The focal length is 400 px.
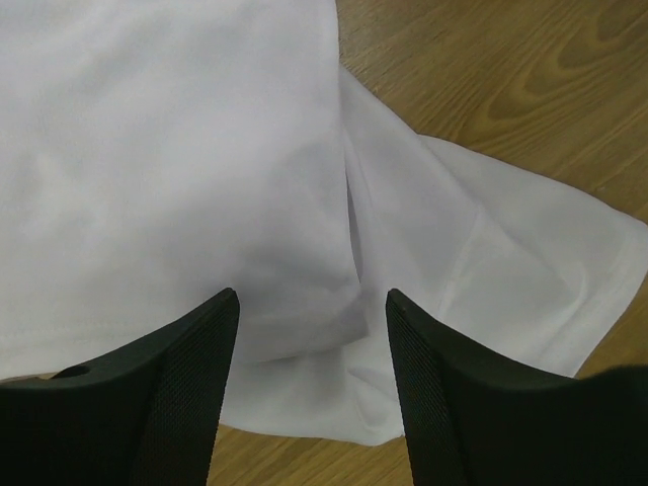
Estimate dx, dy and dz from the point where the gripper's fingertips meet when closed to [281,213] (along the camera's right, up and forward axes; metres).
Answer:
(-0.011, 0.032, 0.002)

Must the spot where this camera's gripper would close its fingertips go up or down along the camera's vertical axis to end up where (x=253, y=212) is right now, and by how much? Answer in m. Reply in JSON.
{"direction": "up", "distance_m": 0.032}

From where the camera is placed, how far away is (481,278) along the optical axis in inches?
7.10

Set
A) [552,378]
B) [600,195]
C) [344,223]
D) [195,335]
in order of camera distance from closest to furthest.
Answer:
1. [552,378]
2. [195,335]
3. [344,223]
4. [600,195]

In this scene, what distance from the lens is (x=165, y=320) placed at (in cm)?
15.3

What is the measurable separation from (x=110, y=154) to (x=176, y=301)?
5.7 centimetres

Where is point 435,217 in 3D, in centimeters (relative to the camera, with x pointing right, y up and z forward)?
(4.7, 1.3, 17.0)

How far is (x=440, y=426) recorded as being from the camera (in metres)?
0.076

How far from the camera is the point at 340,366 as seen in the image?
0.582ft

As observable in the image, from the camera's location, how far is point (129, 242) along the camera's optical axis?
0.471ft

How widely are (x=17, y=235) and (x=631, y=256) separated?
0.274 metres

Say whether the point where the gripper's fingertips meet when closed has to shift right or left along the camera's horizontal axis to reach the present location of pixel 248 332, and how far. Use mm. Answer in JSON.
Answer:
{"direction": "left", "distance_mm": 25}

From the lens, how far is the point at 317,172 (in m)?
0.150

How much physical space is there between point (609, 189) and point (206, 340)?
20.9cm

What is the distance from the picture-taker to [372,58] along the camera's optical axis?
0.166m

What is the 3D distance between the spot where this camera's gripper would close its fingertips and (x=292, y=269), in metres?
0.016

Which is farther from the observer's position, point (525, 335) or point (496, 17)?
point (525, 335)

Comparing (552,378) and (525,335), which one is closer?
(552,378)

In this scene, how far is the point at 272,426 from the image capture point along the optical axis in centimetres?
17.5

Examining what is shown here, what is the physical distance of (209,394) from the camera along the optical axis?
4.32 inches

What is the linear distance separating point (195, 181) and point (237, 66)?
4.3cm

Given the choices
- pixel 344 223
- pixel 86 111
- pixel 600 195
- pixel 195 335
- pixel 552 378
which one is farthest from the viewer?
pixel 600 195

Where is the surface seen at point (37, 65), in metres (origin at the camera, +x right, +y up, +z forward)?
(-0.089, 0.056, 0.121)

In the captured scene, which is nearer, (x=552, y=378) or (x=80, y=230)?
(x=552, y=378)

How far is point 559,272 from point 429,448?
0.156 metres

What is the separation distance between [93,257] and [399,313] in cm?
11.0

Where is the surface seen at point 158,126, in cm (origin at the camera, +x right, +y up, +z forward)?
(-5.8, 4.2, 13.6)
